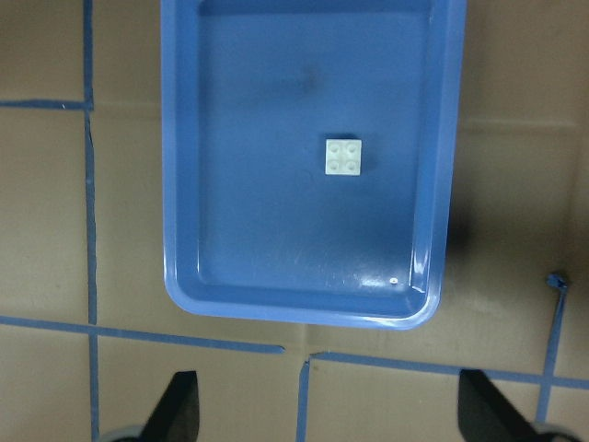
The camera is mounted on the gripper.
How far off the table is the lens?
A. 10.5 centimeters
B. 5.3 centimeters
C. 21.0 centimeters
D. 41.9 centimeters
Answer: D
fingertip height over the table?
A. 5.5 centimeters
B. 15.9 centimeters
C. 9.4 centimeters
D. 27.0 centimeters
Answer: D
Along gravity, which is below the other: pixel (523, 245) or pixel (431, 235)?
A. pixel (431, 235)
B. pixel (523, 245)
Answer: B
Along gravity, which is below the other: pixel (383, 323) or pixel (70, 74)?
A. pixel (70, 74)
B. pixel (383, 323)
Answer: A
